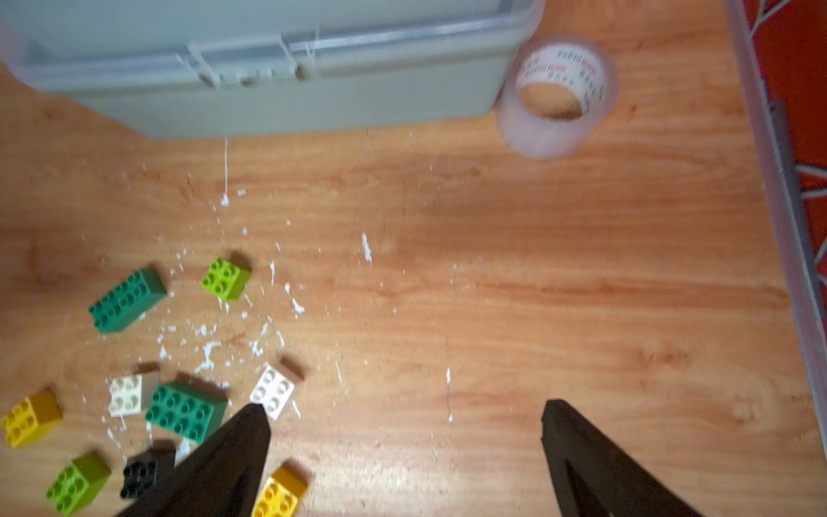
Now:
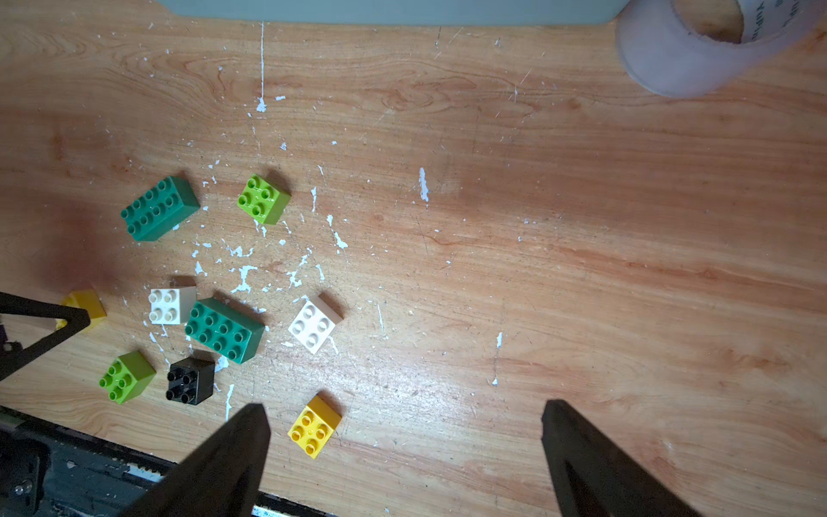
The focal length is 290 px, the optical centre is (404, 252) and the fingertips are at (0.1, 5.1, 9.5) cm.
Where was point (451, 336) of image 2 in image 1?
[405, 380]
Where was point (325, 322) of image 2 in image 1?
[284, 384]
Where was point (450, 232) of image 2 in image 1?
[393, 283]
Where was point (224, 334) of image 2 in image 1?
[185, 414]
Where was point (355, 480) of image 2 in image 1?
out of view
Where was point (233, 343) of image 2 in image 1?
[194, 421]
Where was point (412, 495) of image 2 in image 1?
out of view
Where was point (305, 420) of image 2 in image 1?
[268, 493]
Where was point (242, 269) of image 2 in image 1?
[206, 347]
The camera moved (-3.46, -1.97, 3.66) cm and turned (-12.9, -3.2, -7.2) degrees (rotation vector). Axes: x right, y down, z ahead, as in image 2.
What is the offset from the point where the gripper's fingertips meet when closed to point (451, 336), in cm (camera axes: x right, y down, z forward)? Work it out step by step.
Same point in image 1: (405, 380)
Lens distortion: small
Corrected for the turn = (405, 380) rotated by (12.9, 3.2, 7.2) degrees = (410, 308)
Shift in x = 410 - 451 = -41 px
Pixels from centre = 410 - 404 = 6 px
Depth = (focal length * move right - pixels from centre * move ahead) / shift = (290 * (-3.46) - 6 * 3.66) / (-41) = (-1003.4 - 21.96) / (-41) = -1025.36 / (-41) = 25.0 cm
Right of the camera: about 4.0 cm
Down from the camera: about 6.8 cm
From the fingertips = (right, down, depth) - fingertips = (4.0, 6.8, 25.0) - (0.1, 5.1, 9.5) = (3.9, 1.7, 15.5) cm
Between the fingers? no
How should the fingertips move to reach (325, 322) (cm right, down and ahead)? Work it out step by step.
Same point in image 1: (284, 384)
Lens distortion: small
Corrected for the turn = (284, 384) rotated by (12.9, 3.2, 7.2) degrees = (299, 296)
Shift in x = 299 - 325 = -26 px
Pixels from centre = 299 - 404 = -105 px
Depth = (focal length * move right - pixels from centre * move ahead) / shift = (290 * (-3.46) - (-105) * 3.66) / (-26) = (-1003.4 - (-384.3)) / (-26) = -619.1 / (-26) = 23.8 cm
Right of the camera: about -6.5 cm
Down from the camera: about 5.4 cm
From the fingertips = (right, down, depth) - fingertips = (-6.5, 5.4, 23.8) - (0.1, 5.1, 9.5) = (-6.6, 0.3, 14.3) cm
Between the fingers? no
